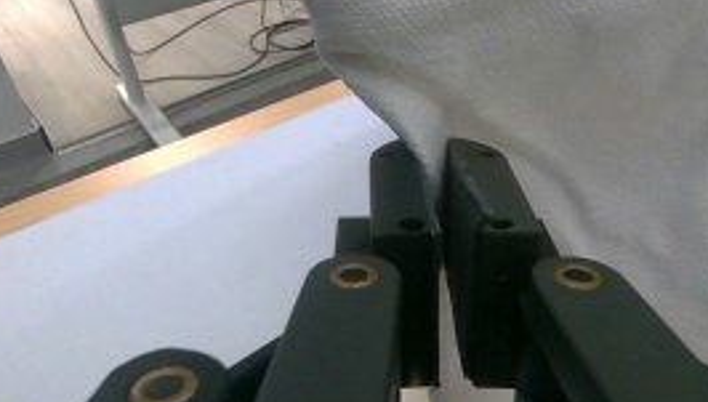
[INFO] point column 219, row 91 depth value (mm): 1858
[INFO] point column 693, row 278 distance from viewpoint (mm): 158
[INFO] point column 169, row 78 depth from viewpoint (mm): 1941
